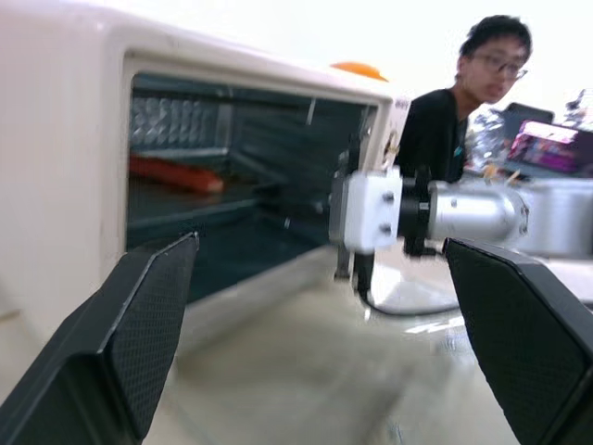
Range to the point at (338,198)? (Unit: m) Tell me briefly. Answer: Somewhere near 0.259m.
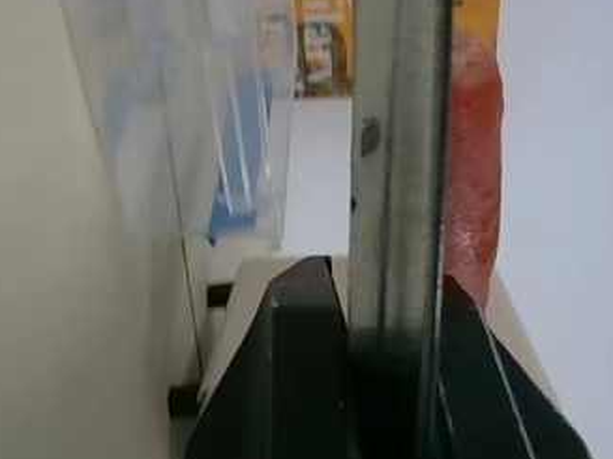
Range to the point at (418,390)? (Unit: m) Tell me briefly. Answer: Somewhere near 0.062m.
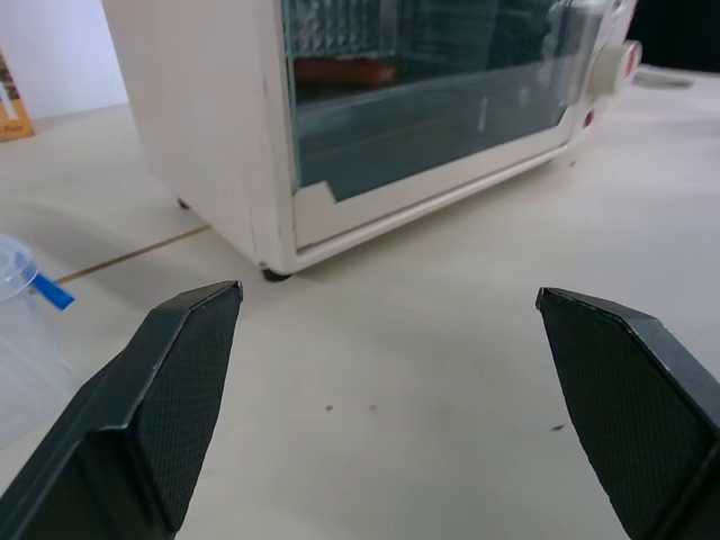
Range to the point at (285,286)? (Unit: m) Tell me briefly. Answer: Somewhere near 0.258m.
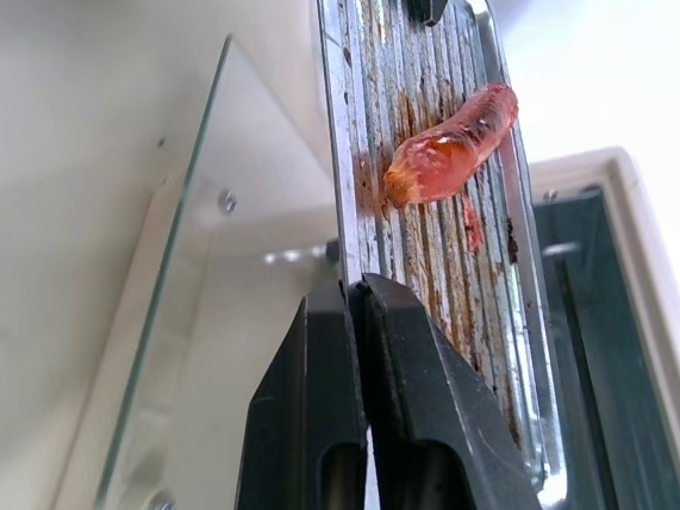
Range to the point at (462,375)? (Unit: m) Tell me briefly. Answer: Somewhere near 0.068m.
